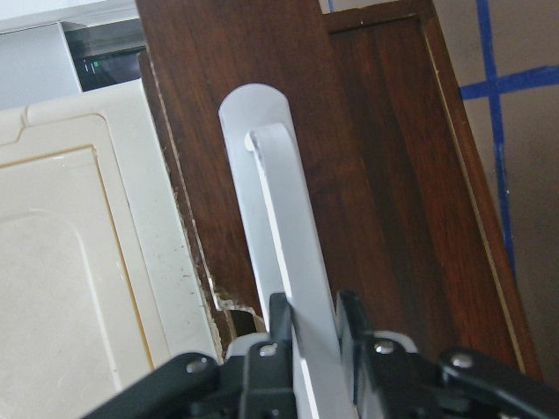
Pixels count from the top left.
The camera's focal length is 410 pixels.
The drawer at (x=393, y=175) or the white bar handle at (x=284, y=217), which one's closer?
The white bar handle
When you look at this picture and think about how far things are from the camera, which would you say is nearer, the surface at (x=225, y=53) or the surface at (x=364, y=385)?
The surface at (x=364, y=385)
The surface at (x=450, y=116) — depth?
Approx. 28.1 centimetres
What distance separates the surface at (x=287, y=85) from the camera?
Approx. 18.1 centimetres
